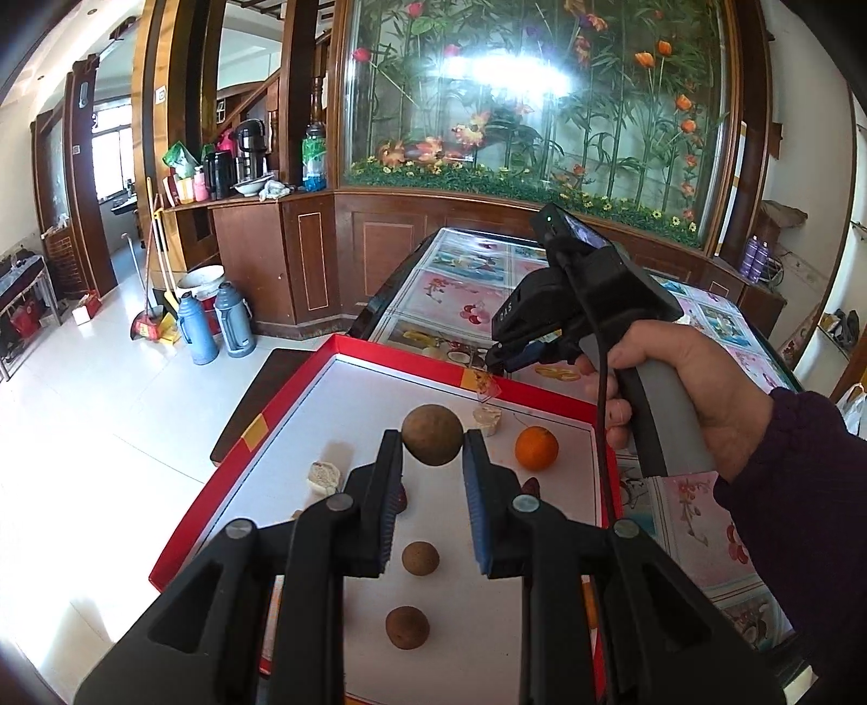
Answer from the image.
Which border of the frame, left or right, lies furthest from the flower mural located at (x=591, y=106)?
left

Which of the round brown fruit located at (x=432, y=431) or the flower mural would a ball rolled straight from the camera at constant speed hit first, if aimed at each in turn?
the round brown fruit

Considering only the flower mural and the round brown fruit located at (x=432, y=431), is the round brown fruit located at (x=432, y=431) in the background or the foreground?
the foreground

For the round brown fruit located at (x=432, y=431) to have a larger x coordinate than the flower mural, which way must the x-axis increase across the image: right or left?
left

